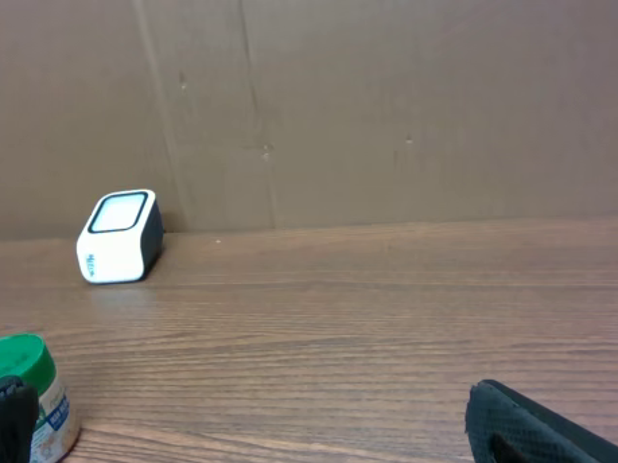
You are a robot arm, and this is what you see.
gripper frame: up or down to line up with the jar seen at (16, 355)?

down

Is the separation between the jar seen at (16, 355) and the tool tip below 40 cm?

yes

